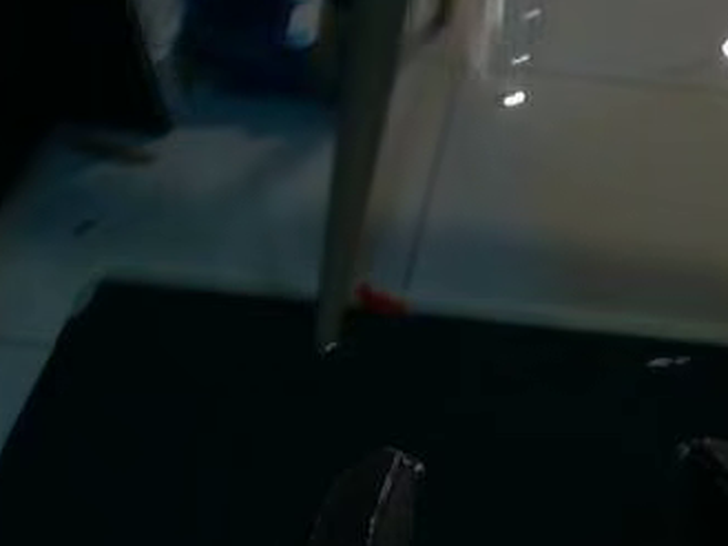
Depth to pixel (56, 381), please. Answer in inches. Looking through the camera, pixel (56, 381) is about 38.3 in away.
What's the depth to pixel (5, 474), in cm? The estimated depth of pixel (5, 474) from the camera is 90.8 cm.
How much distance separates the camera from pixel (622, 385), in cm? The camera sees pixel (622, 385) at a depth of 90.1 cm.
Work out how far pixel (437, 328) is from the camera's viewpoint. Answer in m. Along the camera's viewing axis, pixel (437, 328) is 0.974 m out.
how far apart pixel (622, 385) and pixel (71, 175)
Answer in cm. The distance separating pixel (622, 385) and pixel (71, 175) is roughly 71.1 cm.
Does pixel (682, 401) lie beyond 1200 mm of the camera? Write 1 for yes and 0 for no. 0
